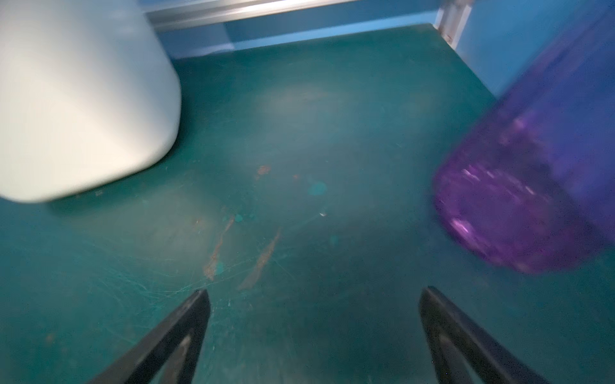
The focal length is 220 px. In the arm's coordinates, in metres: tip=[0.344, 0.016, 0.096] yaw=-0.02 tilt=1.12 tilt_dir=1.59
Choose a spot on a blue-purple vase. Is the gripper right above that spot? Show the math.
Blue-purple vase: at (533, 199)
Where the gripper would land: (317, 322)
Offset right in the picture ≈ 0.123 m
Offset up in the picture ≈ 0.043 m
Picture right, in the arm's axes = (cos(yaw), sin(yaw)) = (cos(-0.02), sin(-0.02)) = (1.000, -0.020)
Picture up, in the arm's axes = (-sin(yaw), cos(yaw)) = (0.020, 1.000)
Move = offset right × picture right + offset up × picture up = 0.123 × (1.000, -0.020) + 0.043 × (0.020, 1.000) = (0.124, 0.041) m
Goal = tip + move = (0.344, 0.016) + (0.124, 0.041) = (0.468, 0.057) m
Length of the move = √(0.124² + 0.041²) = 0.131 m
Lined up (within 0.02 m)? 0.131 ≥ 0.02, so no
